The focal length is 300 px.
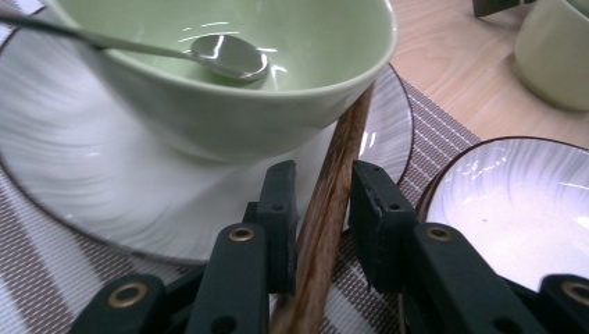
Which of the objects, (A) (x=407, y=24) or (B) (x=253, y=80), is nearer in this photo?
(B) (x=253, y=80)

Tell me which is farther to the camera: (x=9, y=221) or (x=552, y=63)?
(x=552, y=63)

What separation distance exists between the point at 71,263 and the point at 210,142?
2.84 inches

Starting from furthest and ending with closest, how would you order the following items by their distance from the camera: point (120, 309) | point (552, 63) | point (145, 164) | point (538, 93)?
point (538, 93) > point (552, 63) > point (145, 164) > point (120, 309)

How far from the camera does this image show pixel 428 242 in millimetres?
66

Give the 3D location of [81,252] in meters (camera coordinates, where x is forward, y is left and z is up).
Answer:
(0.115, 0.083, -0.033)

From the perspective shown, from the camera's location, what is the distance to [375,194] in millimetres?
82

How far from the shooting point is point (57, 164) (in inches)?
4.56

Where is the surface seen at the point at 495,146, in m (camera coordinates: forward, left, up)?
(0.144, -0.096, 0.010)

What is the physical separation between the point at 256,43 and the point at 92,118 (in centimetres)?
9.5

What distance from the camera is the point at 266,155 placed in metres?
0.10

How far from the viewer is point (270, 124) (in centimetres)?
9.2

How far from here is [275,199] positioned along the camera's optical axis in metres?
0.08

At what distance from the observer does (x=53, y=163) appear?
0.376 feet

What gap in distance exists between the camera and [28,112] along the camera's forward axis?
0.12m

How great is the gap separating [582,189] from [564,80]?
0.12 meters

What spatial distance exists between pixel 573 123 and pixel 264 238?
299 millimetres
